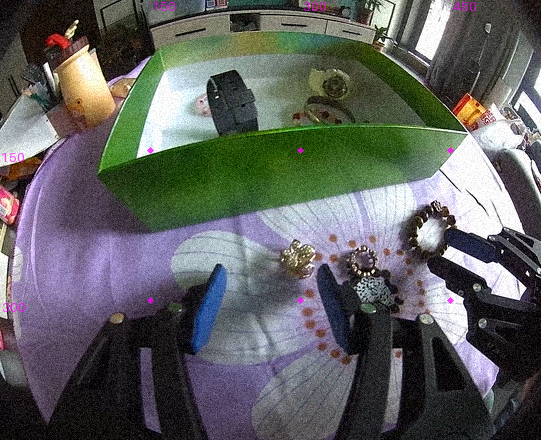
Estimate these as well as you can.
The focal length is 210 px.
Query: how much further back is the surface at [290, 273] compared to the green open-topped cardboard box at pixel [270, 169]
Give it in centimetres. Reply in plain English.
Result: The front-to-back separation from the green open-topped cardboard box at pixel [270, 169] back to the surface at [290, 273] is 2.3 cm.
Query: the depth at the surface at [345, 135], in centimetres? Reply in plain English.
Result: Along the camera's viewing axis, the surface at [345, 135] is 9.6 cm out.
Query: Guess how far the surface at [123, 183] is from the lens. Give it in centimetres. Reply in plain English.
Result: Looking through the camera, the surface at [123, 183] is about 8.5 cm away.
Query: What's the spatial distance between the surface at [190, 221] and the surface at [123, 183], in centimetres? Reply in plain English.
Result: A string stretched from the surface at [190, 221] to the surface at [123, 183] would measure 6.0 cm.
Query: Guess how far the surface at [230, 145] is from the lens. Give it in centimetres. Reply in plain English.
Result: The surface at [230, 145] appears at a camera distance of 8.6 cm.
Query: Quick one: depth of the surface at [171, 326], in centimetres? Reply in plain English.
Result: The surface at [171, 326] lies at roughly 6.2 cm from the camera.
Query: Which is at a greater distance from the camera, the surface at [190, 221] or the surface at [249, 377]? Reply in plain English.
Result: Between the surface at [190, 221] and the surface at [249, 377], the object deeper in the scene is the surface at [190, 221].
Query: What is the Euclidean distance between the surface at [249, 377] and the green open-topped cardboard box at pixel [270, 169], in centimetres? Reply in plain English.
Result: The surface at [249, 377] and the green open-topped cardboard box at pixel [270, 169] sit about 12.6 cm from each other.
